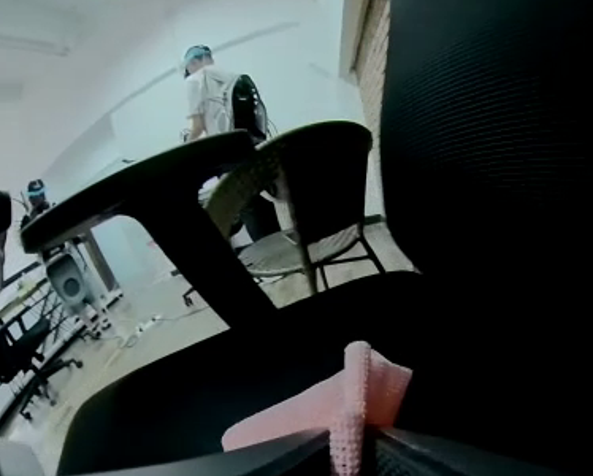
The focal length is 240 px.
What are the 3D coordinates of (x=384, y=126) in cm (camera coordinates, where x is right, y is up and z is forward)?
(8.0, 11.3, 22.6)

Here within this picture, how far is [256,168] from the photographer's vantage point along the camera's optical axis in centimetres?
50.1

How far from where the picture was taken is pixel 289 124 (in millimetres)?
2523

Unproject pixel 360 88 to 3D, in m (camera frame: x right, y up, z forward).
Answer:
(0.506, 1.372, 2.052)

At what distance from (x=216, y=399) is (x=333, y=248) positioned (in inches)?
22.26

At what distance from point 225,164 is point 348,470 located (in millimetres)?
242

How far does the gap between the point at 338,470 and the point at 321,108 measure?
275.1 cm

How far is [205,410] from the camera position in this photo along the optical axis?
0.150 m

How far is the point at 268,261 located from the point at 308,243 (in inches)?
7.22

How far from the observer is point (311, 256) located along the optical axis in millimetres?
663

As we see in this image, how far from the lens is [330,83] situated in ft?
7.552

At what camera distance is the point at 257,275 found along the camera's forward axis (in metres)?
0.686

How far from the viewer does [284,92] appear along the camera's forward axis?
2440 millimetres

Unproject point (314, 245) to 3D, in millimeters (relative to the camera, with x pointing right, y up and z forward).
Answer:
(52, -20, 703)

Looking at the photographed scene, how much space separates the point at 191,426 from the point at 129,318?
2.768m

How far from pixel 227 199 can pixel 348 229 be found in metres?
0.372

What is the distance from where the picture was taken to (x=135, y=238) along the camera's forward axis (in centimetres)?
323.9

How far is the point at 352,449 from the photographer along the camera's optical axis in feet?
0.246
